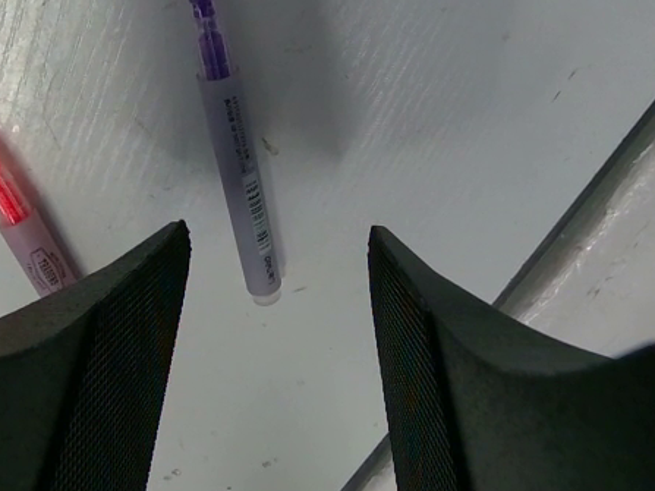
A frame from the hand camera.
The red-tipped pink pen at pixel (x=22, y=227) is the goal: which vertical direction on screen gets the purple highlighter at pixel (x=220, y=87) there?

Down

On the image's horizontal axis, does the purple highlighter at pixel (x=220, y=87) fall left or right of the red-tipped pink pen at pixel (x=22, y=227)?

Right

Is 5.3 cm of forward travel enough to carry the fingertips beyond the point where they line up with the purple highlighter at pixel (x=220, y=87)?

Yes

